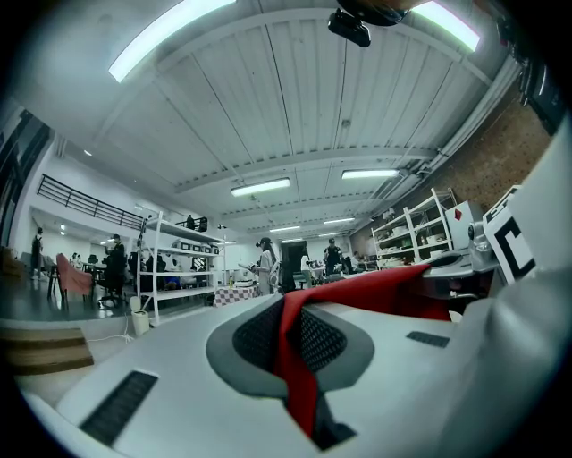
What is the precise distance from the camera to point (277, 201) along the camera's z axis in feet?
13.151

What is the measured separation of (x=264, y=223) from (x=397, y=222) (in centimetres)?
451.4

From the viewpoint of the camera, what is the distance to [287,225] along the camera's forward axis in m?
5.319

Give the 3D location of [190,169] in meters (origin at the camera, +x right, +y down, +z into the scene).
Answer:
(-1.796, -1.128, 2.206)

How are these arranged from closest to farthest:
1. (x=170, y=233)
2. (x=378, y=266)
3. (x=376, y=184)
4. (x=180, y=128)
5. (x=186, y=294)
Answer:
1. (x=180, y=128)
2. (x=186, y=294)
3. (x=170, y=233)
4. (x=376, y=184)
5. (x=378, y=266)

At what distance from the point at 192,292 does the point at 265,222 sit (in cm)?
346.0

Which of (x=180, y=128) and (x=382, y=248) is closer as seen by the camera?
(x=180, y=128)

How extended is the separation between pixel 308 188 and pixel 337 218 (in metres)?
2.248

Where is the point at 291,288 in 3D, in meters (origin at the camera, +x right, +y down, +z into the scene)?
(0.196, 1.473, 3.110)

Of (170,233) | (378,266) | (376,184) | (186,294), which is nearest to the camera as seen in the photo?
(186,294)

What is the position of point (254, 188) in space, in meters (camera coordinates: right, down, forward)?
(-0.564, -0.757, 2.510)

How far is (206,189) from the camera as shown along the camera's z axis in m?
2.919

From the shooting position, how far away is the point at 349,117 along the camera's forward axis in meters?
1.521

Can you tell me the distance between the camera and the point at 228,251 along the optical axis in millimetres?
5551

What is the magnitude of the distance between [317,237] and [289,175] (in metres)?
3.556

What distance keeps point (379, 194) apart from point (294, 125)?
3.221 m

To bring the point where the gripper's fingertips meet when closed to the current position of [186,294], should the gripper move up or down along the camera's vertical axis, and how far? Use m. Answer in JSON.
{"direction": "down", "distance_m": 1.173}

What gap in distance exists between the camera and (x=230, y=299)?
1894 millimetres

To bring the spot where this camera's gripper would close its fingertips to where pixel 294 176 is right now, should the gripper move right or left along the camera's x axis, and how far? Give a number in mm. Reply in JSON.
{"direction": "right", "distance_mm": 230}

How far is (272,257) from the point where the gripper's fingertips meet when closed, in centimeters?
209.4

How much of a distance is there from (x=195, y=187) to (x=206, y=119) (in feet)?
4.888

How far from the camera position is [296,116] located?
1540 mm

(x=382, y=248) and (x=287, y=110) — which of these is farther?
(x=382, y=248)

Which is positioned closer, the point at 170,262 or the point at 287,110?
the point at 287,110

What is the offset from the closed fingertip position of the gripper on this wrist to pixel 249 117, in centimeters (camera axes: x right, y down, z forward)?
(-45.8, -151.8, 137.2)

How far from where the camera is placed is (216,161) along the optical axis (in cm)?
216.0

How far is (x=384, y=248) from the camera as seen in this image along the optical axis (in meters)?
4.248
